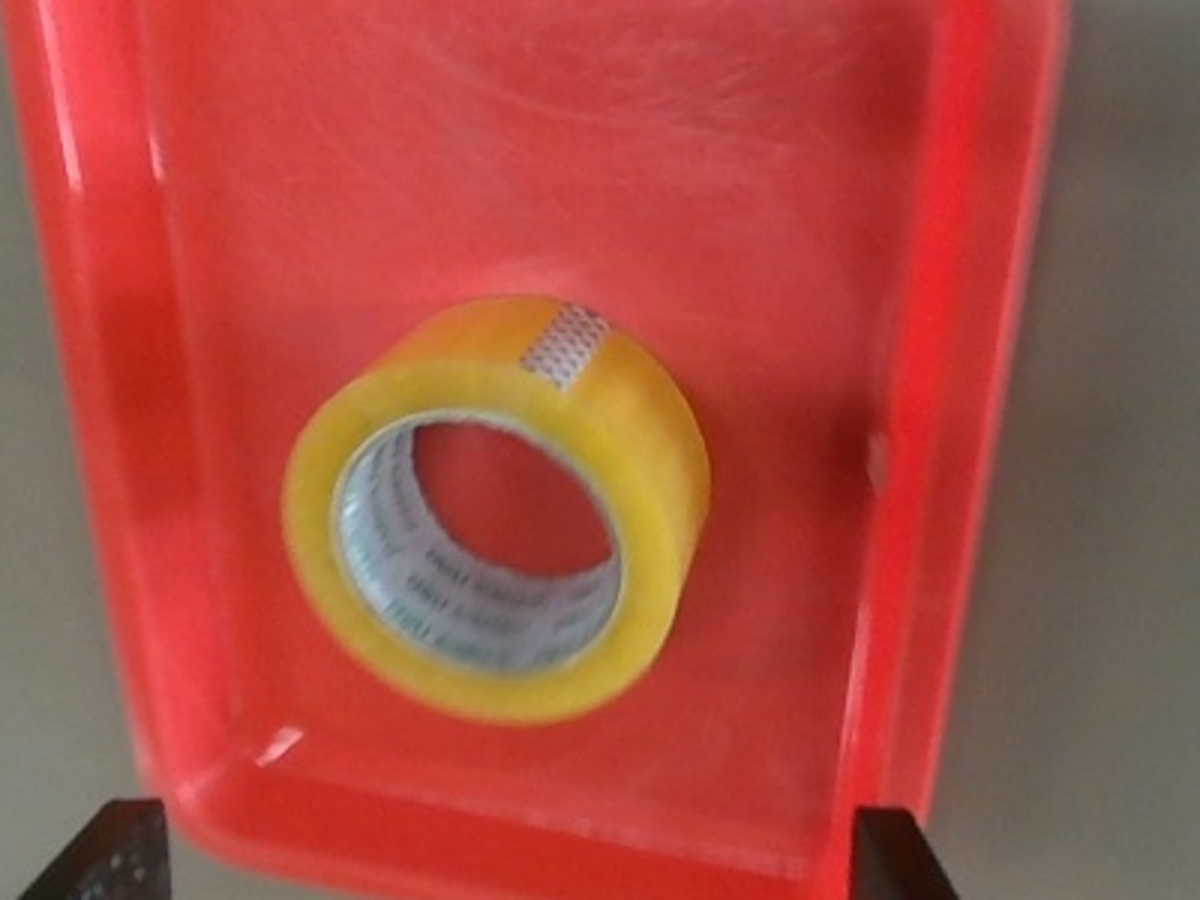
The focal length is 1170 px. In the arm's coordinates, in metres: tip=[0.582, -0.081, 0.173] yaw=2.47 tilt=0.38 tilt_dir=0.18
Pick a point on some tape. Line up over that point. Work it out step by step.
Tape: pixel (487, 640)
Spot straight below the gripper: (718, 377)
Offset right in the image ≈ -0.061 m
Offset up in the image ≈ -0.076 m
Image right, in the arm's axes = (cos(yaw), sin(yaw)) = (cos(2.47), sin(2.47)) = (-0.783, 0.622)
Image up, in the arm's axes = (-sin(yaw), cos(yaw)) = (-0.622, -0.783)
Move = offset right × image right + offset up × image up = -0.061 × (-0.783, 0.622) + (-0.076) × (-0.622, -0.783) = (0.095, 0.022) m
New position = tip + move = (0.582, -0.081) + (0.095, 0.022) = (0.677, -0.059) m
Distance to move = √(0.095² + 0.022²) = 0.098 m
Lined up before the move (within 0.02 m)? 0.098 ≥ 0.02, so no
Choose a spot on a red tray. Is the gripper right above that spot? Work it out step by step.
Red tray: pixel (715, 94)
Spot straight below the gripper: (718, 377)
Offset right in the image ≈ -0.003 m
Offset up in the image ≈ 0.079 m
Image right, in the arm's axes = (cos(yaw), sin(yaw)) = (cos(2.47), sin(2.47)) = (-0.783, 0.622)
Image up, in the arm's axes = (-sin(yaw), cos(yaw)) = (-0.622, -0.783)
Move = offset right × image right + offset up × image up = -0.003 × (-0.783, 0.622) + 0.079 × (-0.622, -0.783) = (-0.047, -0.064) m
New position = tip + move = (0.582, -0.081) + (-0.047, -0.064) = (0.535, -0.145) m
Distance to move = √((-0.047)² + (-0.064)²) = 0.079 m
Lined up (within 0.02 m)? 0.079 ≥ 0.02, so no
